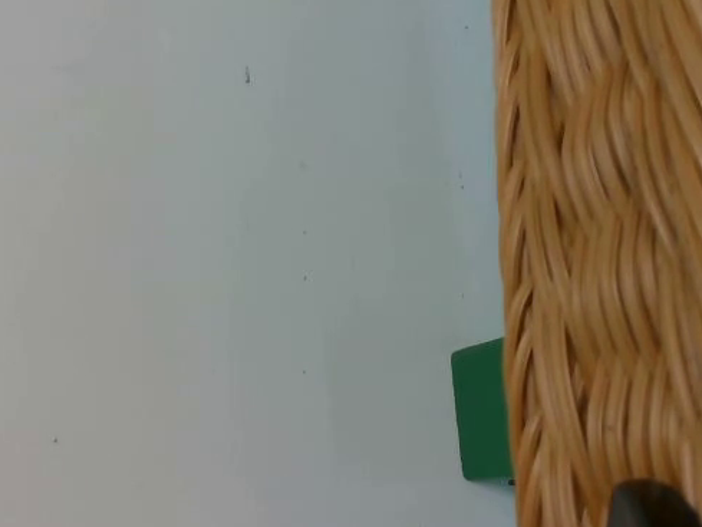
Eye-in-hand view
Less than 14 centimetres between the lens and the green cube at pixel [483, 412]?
No

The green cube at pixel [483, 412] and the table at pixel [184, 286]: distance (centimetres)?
Roughly 12.3 centimetres

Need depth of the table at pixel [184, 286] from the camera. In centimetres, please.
Roughly 31.0 centimetres

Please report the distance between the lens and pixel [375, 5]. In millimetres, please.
Roughly 403 millimetres

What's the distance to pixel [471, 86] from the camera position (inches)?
Roughly 16.6 inches

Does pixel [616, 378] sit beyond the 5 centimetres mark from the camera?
Yes

